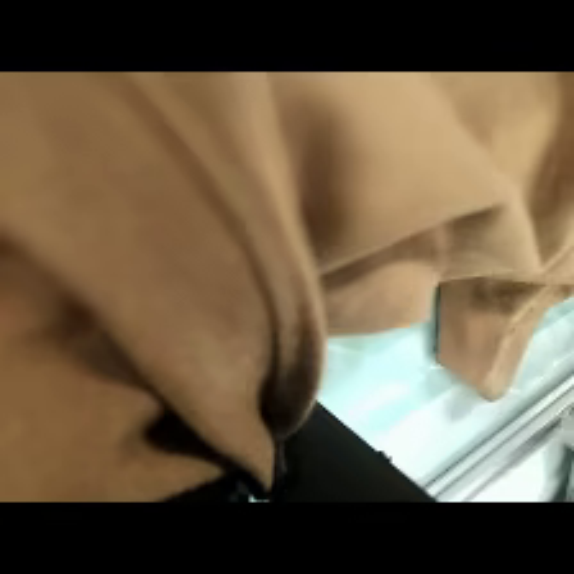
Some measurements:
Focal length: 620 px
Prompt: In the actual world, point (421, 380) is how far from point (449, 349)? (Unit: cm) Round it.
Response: 2 cm.

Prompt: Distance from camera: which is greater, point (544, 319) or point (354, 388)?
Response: Point (544, 319).

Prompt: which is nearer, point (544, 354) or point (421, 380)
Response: Point (421, 380).

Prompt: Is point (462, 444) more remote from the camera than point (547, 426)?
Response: No.

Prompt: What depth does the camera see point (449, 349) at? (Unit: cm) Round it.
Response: 30 cm.

